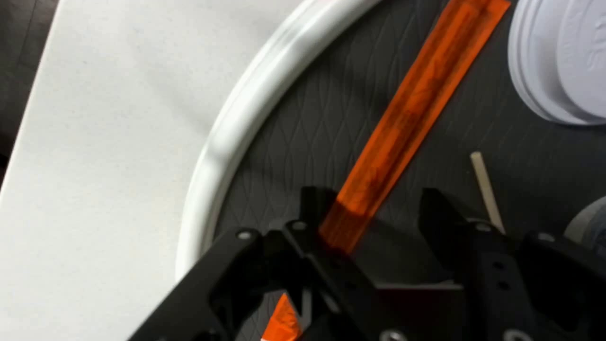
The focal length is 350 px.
Question: What distance is the loose white lid at (563, 62) from the camera at (millimetres)?
Answer: approximately 140 millimeters

Question: How far is the point at (533, 175) to the point at (78, 139) (millimetres)?
Answer: approximately 237 millimeters

Question: Let me know the depth of the point at (78, 139). Give it in millimetres.
Answer: approximately 180 millimeters

Question: I want to know how far the point at (273, 175) is from the camera. Give it in millimetres.
Answer: approximately 178 millimeters

